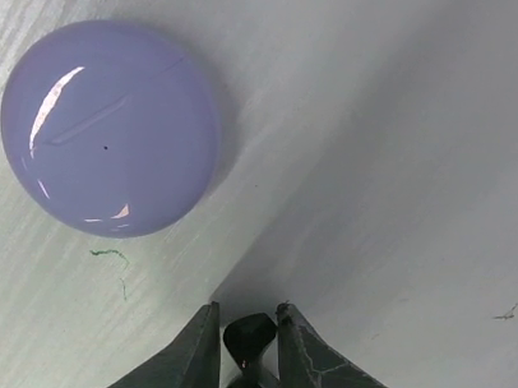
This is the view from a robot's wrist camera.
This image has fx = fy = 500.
Question: On the horizontal interval spanning the centers of the lilac round plastic disc and the small black stemmed plastic earbud at <251, 329>, which end, left or right, is the lilac round plastic disc at?
Answer: Left

Question: If the small black stemmed plastic earbud at <251, 329> and the lilac round plastic disc were packed in a box in reverse order from how the photo shows them, which side would the lilac round plastic disc be on, right or left?
Answer: Right

